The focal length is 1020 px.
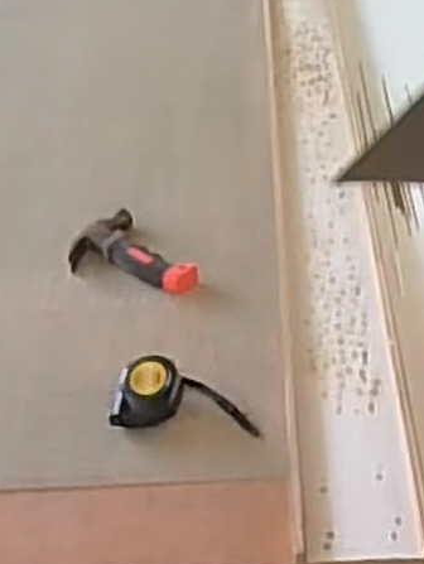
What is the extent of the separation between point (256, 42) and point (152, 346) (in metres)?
0.600

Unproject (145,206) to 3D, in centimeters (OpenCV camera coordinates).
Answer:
(-7.9, -9.1, 121.6)

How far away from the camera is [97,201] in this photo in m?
1.212

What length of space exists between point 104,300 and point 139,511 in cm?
27.9

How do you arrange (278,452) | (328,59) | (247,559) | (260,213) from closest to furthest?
(247,559) < (278,452) < (260,213) < (328,59)

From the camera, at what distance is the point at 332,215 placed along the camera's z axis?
45.12 inches

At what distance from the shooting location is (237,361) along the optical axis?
0.991 m

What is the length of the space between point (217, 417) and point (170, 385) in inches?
2.05

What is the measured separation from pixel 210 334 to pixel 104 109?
0.443 meters

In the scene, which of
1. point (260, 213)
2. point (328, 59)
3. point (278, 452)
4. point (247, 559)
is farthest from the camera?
point (328, 59)

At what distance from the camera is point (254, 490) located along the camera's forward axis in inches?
35.00

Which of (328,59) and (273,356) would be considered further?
(328,59)

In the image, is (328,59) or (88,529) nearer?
(88,529)

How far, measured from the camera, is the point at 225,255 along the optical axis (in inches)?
43.81

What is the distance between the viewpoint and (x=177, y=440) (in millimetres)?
934

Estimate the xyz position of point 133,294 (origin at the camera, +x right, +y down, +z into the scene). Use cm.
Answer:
(-8.4, 1.3, 109.2)

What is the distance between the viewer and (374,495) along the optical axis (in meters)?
0.852

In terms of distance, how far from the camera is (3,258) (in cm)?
115.0

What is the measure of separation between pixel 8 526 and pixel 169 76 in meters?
0.722

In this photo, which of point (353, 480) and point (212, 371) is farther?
point (212, 371)

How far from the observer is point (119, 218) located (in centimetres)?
118.0

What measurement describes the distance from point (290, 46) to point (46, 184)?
0.442 m

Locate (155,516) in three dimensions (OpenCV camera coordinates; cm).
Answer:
(-4.7, 19.8, 87.5)
